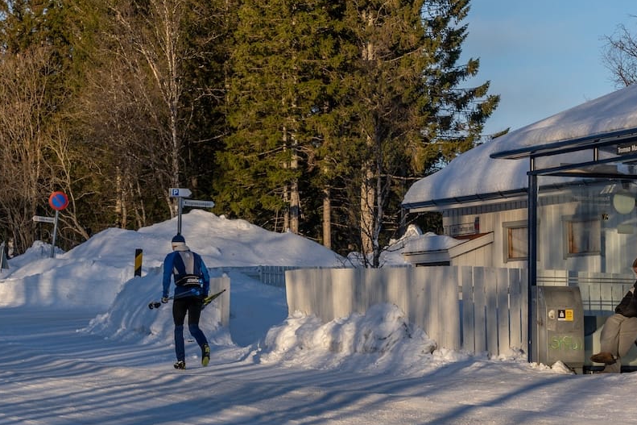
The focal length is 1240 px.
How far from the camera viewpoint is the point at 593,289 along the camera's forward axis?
1705 cm

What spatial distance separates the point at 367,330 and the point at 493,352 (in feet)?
5.82

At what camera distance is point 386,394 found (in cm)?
1231

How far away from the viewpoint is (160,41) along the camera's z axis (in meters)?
55.0

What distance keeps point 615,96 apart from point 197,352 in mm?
7660

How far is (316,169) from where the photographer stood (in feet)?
171

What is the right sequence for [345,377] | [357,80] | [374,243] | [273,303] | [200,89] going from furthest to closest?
[200,89]
[357,80]
[374,243]
[273,303]
[345,377]

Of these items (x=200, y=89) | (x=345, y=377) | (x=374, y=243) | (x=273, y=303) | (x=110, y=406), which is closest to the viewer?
(x=110, y=406)

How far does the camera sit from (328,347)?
16456 mm

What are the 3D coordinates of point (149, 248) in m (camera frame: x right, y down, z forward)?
(-5.52, 1.18, 41.11)

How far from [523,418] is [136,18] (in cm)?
5109

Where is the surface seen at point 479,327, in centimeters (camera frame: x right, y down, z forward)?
(198, 142, 1528)

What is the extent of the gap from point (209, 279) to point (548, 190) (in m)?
5.18

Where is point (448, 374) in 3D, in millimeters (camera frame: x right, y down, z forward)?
(1470, 1822, 14001)

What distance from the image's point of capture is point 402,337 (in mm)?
15730

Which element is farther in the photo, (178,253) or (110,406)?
(178,253)

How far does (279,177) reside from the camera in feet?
168

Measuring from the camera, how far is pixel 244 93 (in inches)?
2094

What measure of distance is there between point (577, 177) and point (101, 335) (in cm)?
917

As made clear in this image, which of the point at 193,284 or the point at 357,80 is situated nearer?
the point at 193,284

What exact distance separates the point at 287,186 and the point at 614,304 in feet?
120

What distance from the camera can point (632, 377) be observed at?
13.0 meters

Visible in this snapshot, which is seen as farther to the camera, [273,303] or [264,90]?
[264,90]
